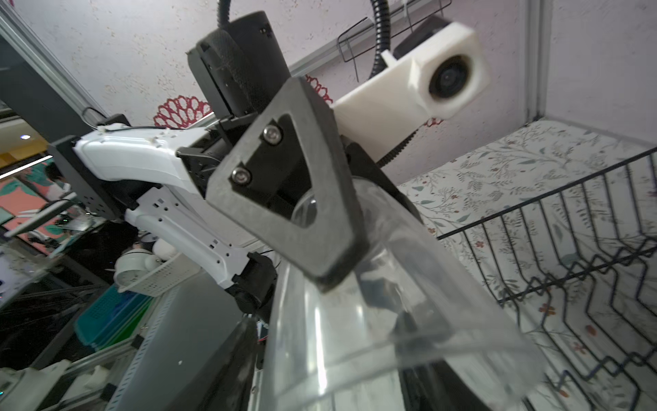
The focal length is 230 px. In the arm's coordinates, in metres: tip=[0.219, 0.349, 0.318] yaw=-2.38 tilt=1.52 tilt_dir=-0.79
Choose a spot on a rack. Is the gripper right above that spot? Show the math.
Rack: pixel (562, 257)
Where the gripper would land: (323, 331)
Gap right in the picture ≈ 0.261 m
Gap up in the picture ≈ 0.196 m
Picture right, in the arm's axes = (cos(yaw), sin(yaw)) = (cos(-2.38), sin(-2.38)) = (-0.724, -0.690)
Picture up, in the arm's axes = (-sin(yaw), cos(yaw)) = (0.690, -0.724)
Move = gap right · picture right + gap up · picture up = 0.261 · (-0.724, -0.690) + 0.196 · (0.690, -0.724) = (-0.054, -0.322) m
Target = tip + move = (0.219, 0.349) + (-0.054, -0.322) = (0.165, 0.027) m
Length of the move = √((-0.054)² + (-0.322)²) = 0.326 m
Lined up (within 0.02 m)? 0.326 ≥ 0.02, so no
